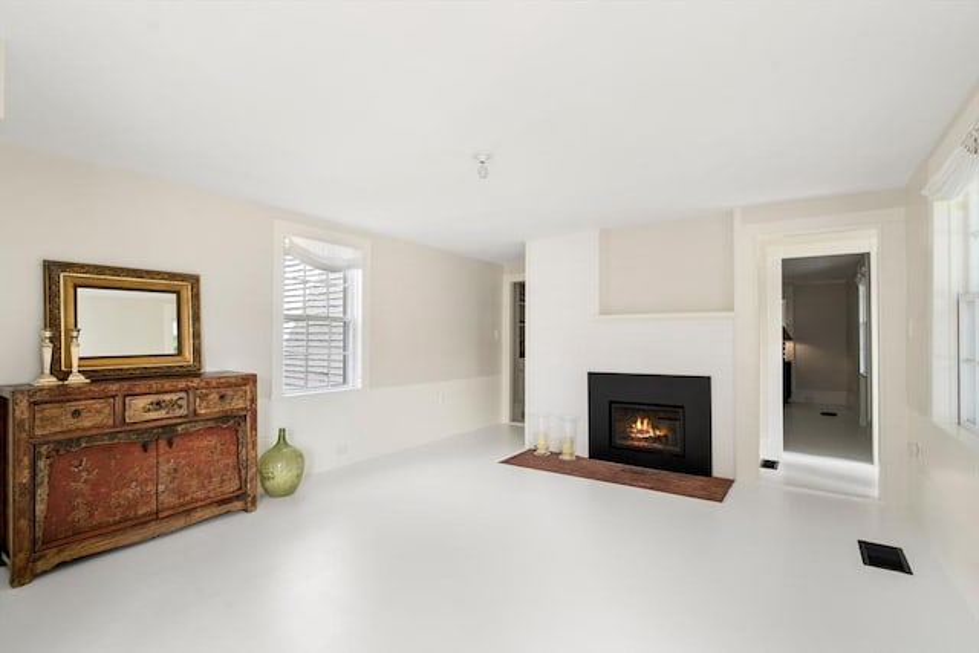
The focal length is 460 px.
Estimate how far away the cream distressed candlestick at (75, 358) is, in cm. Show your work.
Edges: (74, 326), (83, 383)
True size ~ 33.4 cm
Size in pixels = sqrt((83 - 74)**2 + (383 - 326)**2) = 58 px
Distance from the camera = focal length * true size / size in pixels = 460 * 33.4 / 58 = 264.9 cm
